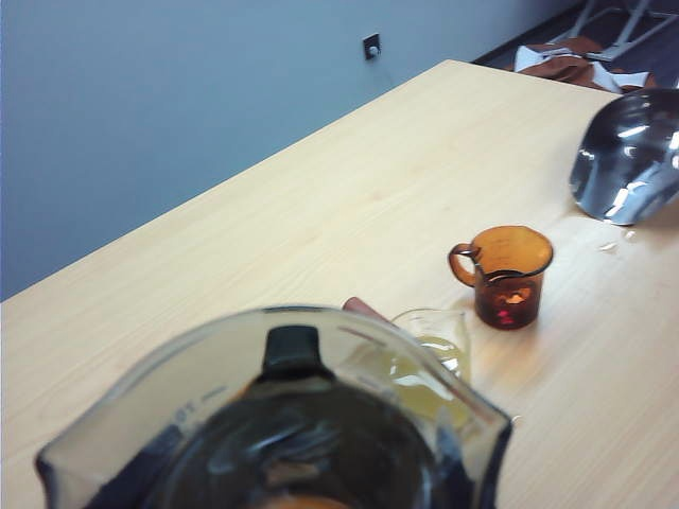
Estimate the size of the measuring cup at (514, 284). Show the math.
True span ≈ 7.8 cm
Endpoints: (487, 230), (533, 320)
Span in the image = √((533 − 487)² + (320 − 230)²) = 101 px
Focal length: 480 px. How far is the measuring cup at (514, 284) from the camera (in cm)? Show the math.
Depth = focal length × true span / span in the image = 480 × 7.8 / 101 = 37.1 cm
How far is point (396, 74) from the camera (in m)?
2.22
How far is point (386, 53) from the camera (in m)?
2.12
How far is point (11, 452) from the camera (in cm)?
36.5
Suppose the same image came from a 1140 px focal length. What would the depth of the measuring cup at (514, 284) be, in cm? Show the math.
Depth = focal length × true span / span in the image = 1140 × 7.8 / 101 = 88.0 cm
